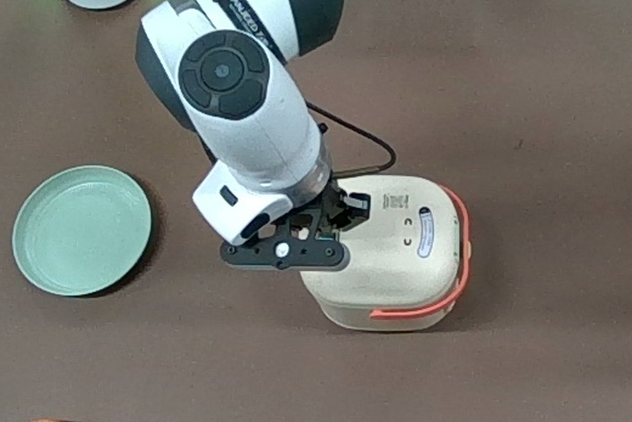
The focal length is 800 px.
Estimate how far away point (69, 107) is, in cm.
123.7
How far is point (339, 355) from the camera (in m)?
1.086
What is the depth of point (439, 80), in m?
1.232
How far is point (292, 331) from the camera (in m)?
1.099
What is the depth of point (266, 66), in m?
0.589
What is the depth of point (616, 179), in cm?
117.2
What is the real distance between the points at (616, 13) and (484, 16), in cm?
21.1
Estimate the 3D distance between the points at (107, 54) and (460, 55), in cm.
55.3
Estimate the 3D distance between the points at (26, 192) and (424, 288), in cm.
64.8
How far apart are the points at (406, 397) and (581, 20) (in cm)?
65.9
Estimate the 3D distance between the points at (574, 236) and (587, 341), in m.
0.153
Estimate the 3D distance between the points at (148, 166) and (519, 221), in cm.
55.6
